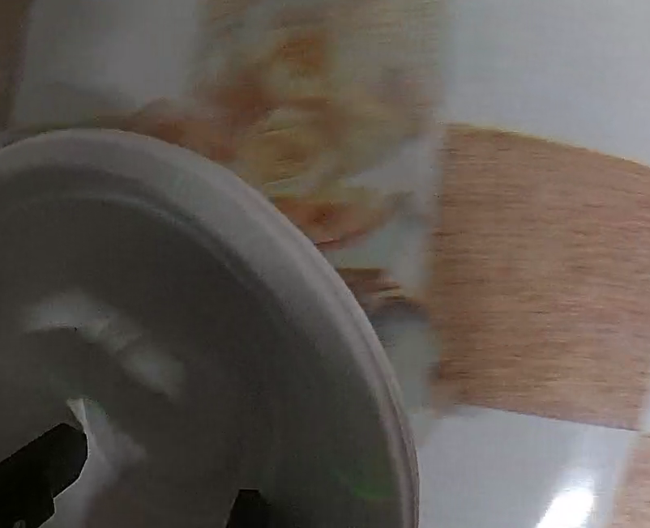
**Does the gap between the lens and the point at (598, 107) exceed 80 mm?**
Yep.

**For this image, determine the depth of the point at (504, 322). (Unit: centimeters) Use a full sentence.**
From where the picture was taken, the point at (504, 322) is about 13.0 cm away.

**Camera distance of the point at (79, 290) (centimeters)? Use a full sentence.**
The point at (79, 290) has a depth from the camera of 12.0 cm.

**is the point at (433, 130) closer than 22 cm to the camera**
Yep.

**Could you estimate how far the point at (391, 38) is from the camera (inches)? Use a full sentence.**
The distance between the lens and the point at (391, 38) is 4.6 in.

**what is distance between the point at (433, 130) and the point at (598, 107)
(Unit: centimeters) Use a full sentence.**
The distance from the point at (433, 130) to the point at (598, 107) is 5.1 cm.

